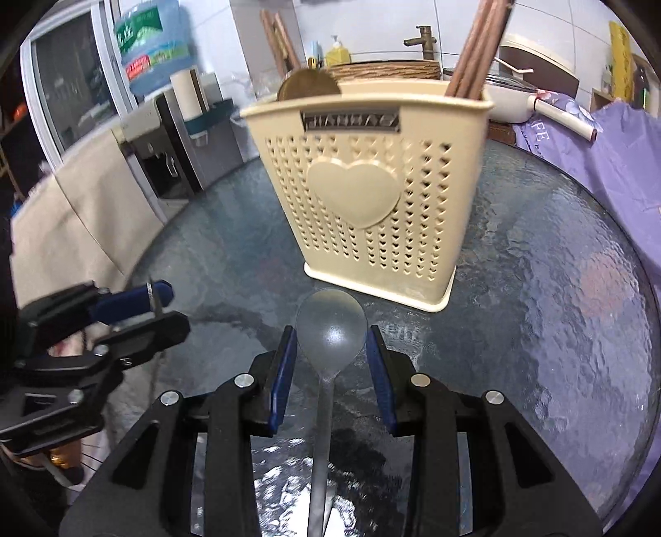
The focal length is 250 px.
Give the depth of the spot at (393, 258) relative to the camera. Use cm. Format: JSON Answer: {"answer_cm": 17}
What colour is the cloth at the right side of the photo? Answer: The cloth is purple.
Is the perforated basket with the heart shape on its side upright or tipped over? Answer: Upright
Say whether the spot at (461, 113) sits closer to the lens than the spot at (166, 326) does. Format: JSON Answer: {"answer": true}
Let me know the depth of the holder at (372, 198). Use cm. Format: JSON Answer: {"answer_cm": 14}
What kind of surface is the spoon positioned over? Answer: It is over a round table with a textured glass top.
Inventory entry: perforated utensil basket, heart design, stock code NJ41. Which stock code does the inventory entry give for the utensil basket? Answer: NJ41
